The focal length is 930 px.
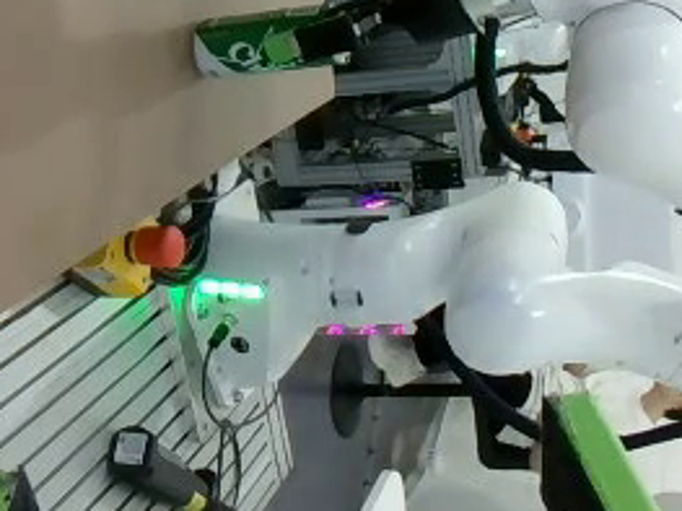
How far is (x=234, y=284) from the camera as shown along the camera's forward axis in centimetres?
99.2

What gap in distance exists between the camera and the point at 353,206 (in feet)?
9.666

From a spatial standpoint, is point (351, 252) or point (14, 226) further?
point (351, 252)

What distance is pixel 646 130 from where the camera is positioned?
59.6cm

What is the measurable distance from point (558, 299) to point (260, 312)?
12.72 inches

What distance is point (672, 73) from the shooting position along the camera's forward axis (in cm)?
59.3

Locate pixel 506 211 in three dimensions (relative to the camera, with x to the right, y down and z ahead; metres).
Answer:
(0.162, -0.042, 0.902)

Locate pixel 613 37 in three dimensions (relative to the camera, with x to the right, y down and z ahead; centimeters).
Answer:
(18.6, -14.5, 60.4)

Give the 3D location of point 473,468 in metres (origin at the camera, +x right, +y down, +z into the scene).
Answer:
(0.623, 0.998, 4.289)

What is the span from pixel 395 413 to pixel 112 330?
3.477 meters

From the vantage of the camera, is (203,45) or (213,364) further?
(213,364)

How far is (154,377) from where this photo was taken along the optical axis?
943mm

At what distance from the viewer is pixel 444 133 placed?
112.66 inches

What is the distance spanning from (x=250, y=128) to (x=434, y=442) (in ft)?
12.624

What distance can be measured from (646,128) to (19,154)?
0.409 m

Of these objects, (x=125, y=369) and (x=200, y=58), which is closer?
(x=200, y=58)

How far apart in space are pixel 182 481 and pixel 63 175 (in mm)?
431

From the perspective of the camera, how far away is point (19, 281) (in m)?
0.566

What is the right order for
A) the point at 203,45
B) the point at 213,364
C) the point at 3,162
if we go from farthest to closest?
the point at 213,364, the point at 203,45, the point at 3,162

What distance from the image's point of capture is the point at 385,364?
3.870 meters

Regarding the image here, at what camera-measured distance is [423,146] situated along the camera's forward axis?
2916mm

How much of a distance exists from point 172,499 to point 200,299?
0.214 metres

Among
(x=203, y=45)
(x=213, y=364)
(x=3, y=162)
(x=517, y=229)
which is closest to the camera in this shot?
(x=3, y=162)
